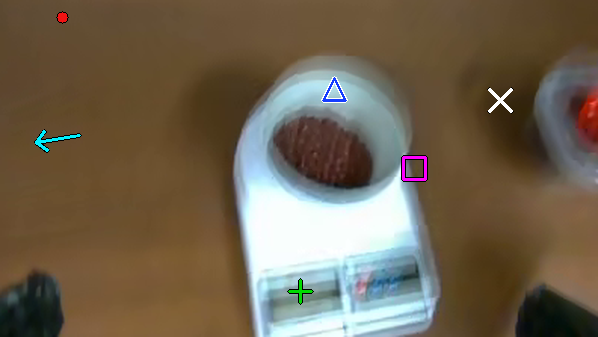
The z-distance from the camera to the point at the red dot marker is 48.0 cm.
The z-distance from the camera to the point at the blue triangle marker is 42.7 cm.
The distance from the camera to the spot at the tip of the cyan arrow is 42.8 cm.
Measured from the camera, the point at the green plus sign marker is 40.6 cm away.
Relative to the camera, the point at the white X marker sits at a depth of 54.4 cm.
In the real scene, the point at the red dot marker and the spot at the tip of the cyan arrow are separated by 13.9 cm, point to point.
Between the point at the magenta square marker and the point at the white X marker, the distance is 14.4 cm.
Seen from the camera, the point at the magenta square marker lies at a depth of 49.2 cm.
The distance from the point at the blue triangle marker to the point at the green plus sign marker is 17.2 cm.
